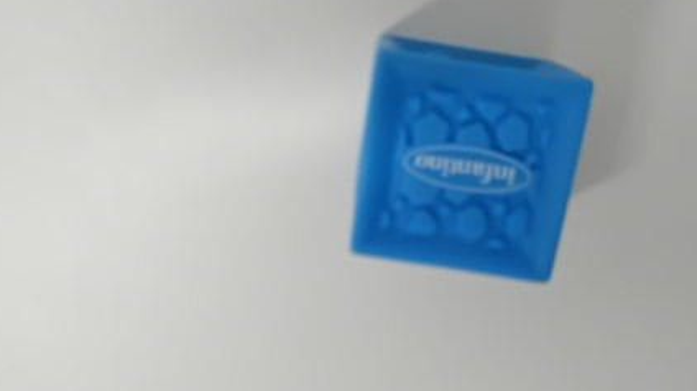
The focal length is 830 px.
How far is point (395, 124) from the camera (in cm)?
20.8
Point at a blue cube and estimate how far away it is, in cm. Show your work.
Pixel: (472, 132)
Edge pixels: (364, 142), (574, 176)
Apparent span = √((574 − 364)² + (176 − 142)²) = 213 px
Real span ≈ 5.4 cm
Distance from the camera = focal length × real span ÷ apparent span = 830 × 5.4 ÷ 213 = 21.0 cm
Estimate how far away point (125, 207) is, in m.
0.264
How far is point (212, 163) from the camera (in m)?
0.260
